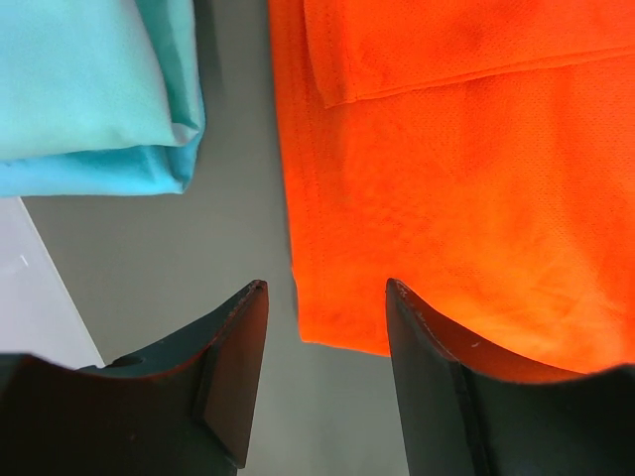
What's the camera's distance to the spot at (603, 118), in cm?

Around 15.6 cm.

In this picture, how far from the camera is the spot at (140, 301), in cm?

Around 29.3 cm.

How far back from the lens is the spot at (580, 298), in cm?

Around 19.5 cm.

